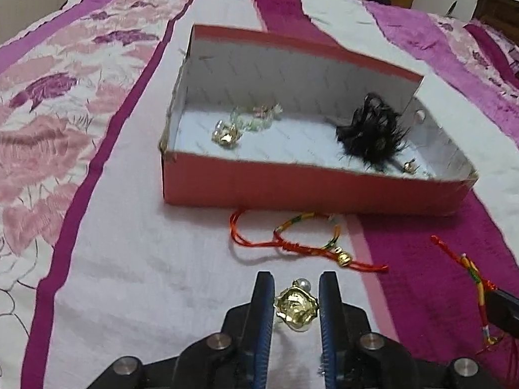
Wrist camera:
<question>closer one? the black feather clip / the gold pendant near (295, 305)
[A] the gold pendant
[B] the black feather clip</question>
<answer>[A] the gold pendant</answer>
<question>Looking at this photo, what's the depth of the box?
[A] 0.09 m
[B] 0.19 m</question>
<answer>[B] 0.19 m</answer>
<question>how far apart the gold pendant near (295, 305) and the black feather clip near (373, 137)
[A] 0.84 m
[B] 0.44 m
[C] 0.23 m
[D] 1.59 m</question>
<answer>[C] 0.23 m</answer>
